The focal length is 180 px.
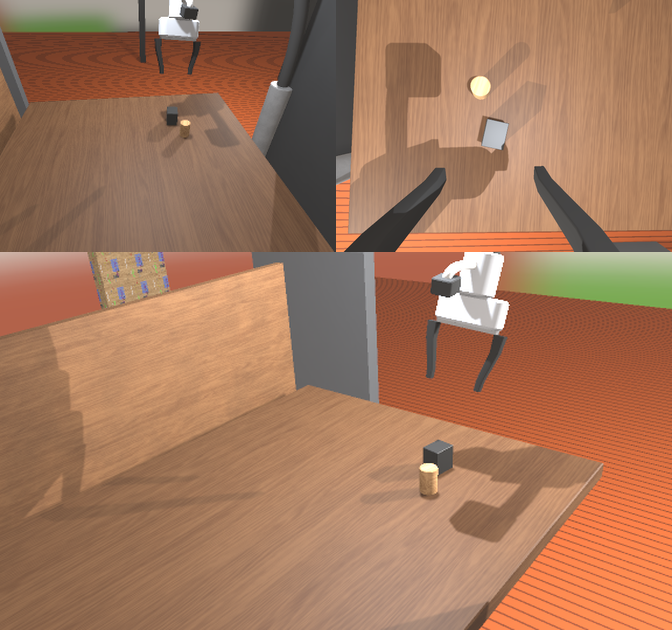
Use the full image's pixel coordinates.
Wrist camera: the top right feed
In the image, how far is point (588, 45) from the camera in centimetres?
32.0

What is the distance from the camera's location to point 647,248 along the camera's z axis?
1.25 meters

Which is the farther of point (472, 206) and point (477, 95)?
point (472, 206)

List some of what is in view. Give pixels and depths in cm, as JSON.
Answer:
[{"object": "block", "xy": [494, 134], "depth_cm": 26.1}, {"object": "cylinder", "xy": [480, 87], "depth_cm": 25.7}]

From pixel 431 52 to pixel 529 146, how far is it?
0.22 meters

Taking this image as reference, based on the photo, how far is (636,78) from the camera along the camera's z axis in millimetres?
332

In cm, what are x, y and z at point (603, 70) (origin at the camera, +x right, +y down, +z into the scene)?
(17.8, -9.9, 32.4)

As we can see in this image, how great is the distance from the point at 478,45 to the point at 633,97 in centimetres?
29.5

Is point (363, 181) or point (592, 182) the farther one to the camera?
point (592, 182)

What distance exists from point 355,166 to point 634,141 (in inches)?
18.76

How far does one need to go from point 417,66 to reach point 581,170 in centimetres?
32.8

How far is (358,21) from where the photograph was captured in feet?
0.91

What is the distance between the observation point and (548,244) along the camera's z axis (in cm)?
125.7

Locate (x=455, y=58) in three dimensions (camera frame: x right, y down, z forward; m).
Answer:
(-0.080, -0.110, 0.295)

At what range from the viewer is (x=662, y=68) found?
0.34m

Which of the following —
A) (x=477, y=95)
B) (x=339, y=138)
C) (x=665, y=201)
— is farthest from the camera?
(x=339, y=138)

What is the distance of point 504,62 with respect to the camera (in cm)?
30.4

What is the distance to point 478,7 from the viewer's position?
0.974ft
